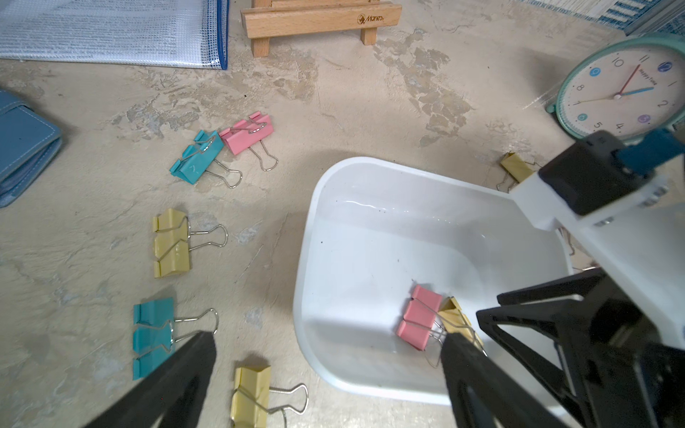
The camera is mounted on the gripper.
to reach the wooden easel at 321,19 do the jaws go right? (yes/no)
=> no
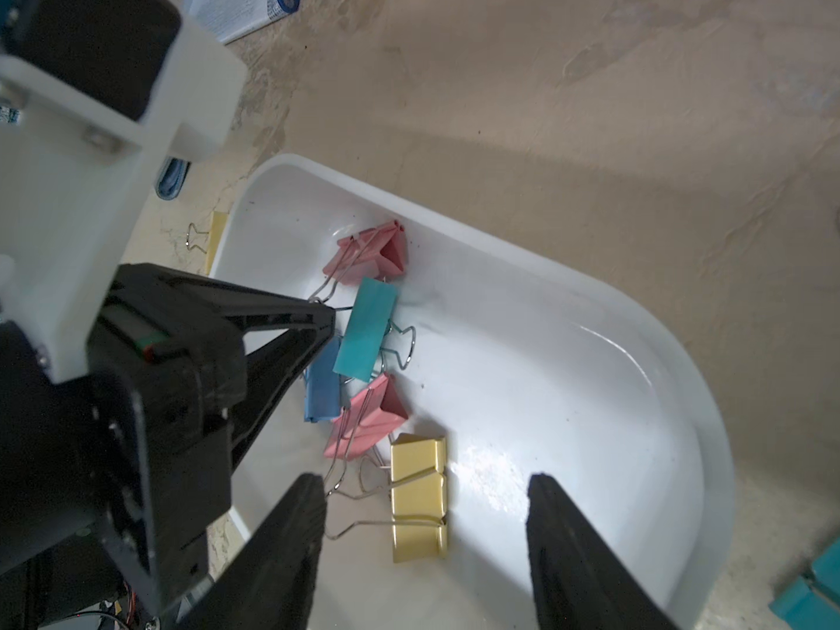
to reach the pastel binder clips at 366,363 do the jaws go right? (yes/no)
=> no
